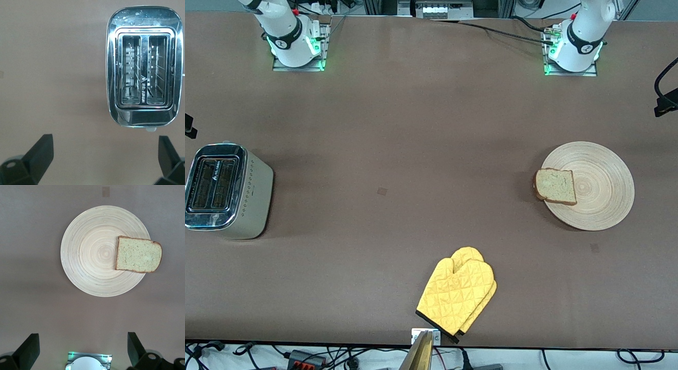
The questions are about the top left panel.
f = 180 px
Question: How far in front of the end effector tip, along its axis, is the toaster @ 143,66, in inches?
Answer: around 8.1 inches

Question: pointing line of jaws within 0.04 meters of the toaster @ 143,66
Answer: no

